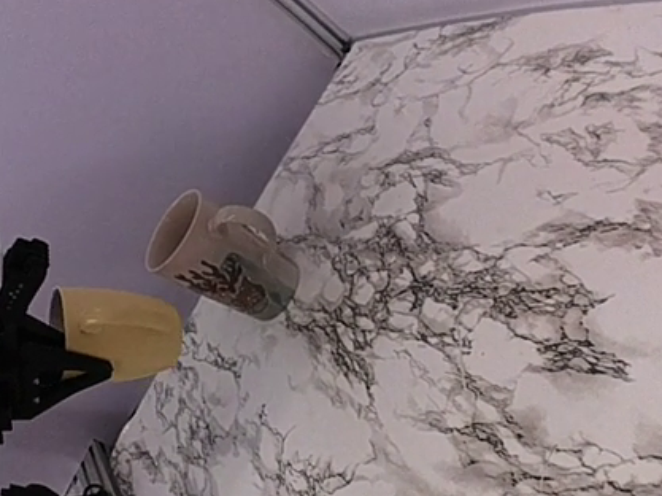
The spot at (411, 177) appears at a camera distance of 53 cm.
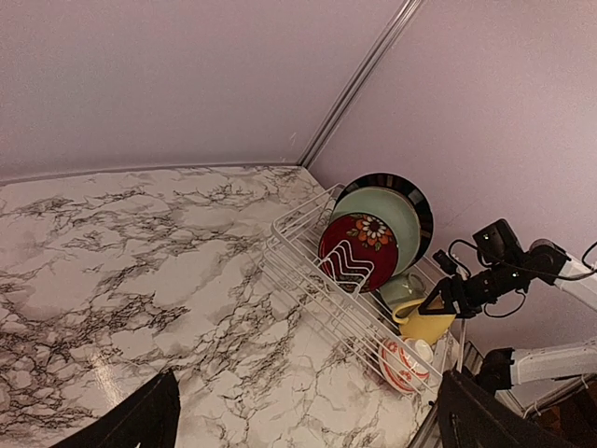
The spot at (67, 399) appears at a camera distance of 25 cm.
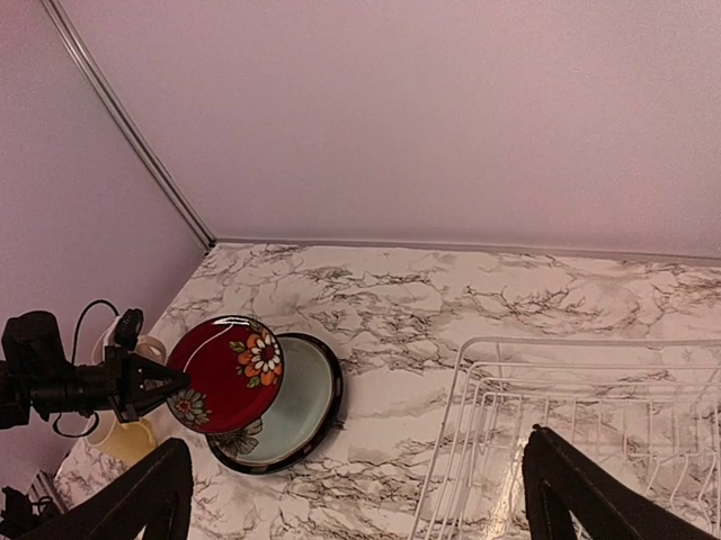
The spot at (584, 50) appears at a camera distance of 32 cm.
